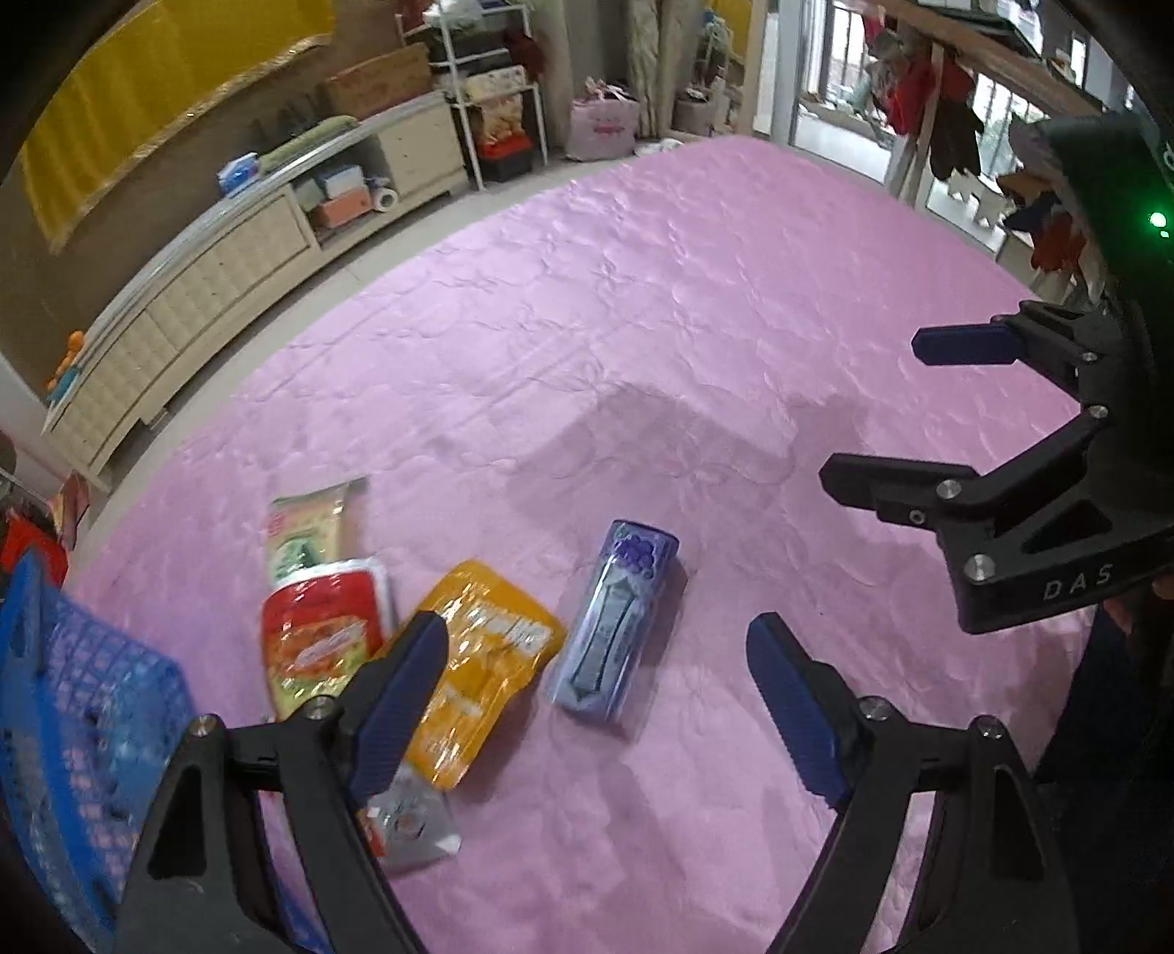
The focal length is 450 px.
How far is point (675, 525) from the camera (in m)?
0.194
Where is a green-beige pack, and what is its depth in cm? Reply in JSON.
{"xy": [309, 529], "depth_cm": 19.0}
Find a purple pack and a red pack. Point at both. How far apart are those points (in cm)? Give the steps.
Purple pack: pixel (617, 624), depth ~ 15.7 cm
Red pack: pixel (323, 632), depth ~ 16.1 cm
Offset across the image ~ 12.5 cm
Depth offset = 16.1 - 15.7 = 0.4 cm
Distance = sqrt(offset across the image**2 + depth offset**2) = sqrt(12.5**2 + 0.4**2) = 12.5 cm
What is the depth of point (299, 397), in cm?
25.8
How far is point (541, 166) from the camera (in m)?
1.375
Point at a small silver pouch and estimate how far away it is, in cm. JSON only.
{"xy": [412, 823], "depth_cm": 13.2}
